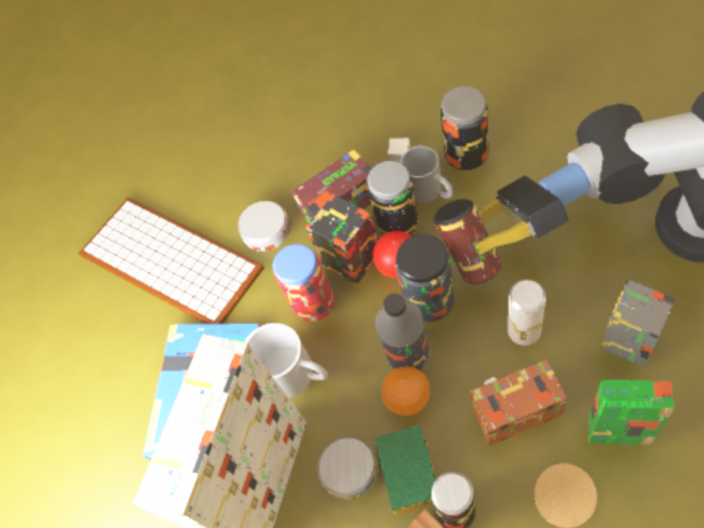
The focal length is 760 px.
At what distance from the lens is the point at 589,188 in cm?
113.6

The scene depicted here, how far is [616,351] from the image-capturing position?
1131mm

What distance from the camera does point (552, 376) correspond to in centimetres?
106.8

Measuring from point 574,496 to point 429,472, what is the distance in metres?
0.209

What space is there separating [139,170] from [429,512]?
0.821m

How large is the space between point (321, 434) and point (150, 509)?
14.00 inches

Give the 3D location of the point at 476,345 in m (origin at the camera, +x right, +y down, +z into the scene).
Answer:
(0.199, 0.129, 1.191)

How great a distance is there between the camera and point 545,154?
1341mm

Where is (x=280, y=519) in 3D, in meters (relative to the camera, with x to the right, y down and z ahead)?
(-0.099, 0.365, 1.120)

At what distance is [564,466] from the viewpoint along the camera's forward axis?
1.076 m

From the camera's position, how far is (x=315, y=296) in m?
1.186

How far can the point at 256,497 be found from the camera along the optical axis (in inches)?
40.52

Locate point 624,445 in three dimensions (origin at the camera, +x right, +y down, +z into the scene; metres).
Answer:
(0.400, 0.268, 1.077)

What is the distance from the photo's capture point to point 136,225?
1.388m

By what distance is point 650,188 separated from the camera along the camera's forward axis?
3.736 ft
